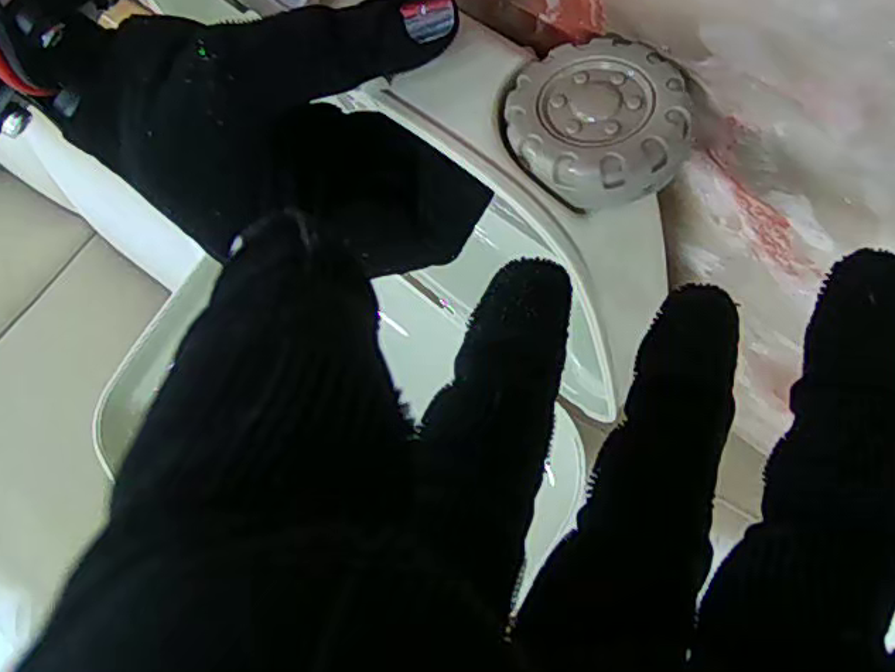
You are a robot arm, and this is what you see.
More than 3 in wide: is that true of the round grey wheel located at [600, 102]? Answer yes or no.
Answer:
No.
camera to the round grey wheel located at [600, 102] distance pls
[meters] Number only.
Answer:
0.225
